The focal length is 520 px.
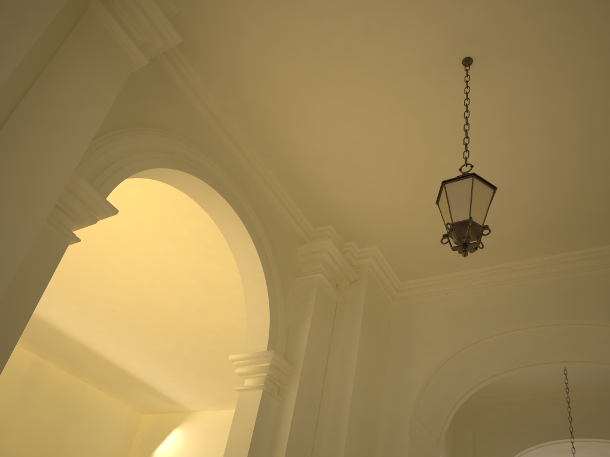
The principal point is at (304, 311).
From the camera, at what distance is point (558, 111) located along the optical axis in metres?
5.61

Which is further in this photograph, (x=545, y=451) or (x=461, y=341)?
(x=545, y=451)

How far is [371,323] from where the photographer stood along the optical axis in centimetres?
786

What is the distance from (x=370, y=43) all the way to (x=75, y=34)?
279cm

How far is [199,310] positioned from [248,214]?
464cm

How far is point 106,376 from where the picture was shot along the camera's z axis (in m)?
15.0

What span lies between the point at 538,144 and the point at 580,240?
6.07ft

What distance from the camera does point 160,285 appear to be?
1025cm

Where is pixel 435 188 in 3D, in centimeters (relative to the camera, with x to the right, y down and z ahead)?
(170, -161, 681)

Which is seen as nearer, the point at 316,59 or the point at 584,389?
the point at 316,59

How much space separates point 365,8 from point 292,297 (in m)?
3.65

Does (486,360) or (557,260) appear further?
(486,360)

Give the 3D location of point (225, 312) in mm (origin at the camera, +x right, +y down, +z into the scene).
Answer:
(-1632, 22, 10704)

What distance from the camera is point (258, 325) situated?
670 cm

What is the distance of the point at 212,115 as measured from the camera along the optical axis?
6278 millimetres

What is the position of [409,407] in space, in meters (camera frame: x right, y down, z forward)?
(1.51, 1.39, 7.55)

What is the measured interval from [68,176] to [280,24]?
276cm

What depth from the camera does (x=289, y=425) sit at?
20.4ft

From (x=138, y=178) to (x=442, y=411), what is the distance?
233 inches

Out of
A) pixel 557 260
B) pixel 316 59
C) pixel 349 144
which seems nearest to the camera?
pixel 316 59

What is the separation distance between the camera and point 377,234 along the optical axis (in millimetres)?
7755

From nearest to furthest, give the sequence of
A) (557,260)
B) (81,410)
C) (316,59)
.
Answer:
(316,59) < (557,260) < (81,410)

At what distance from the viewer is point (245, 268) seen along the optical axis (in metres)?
6.77
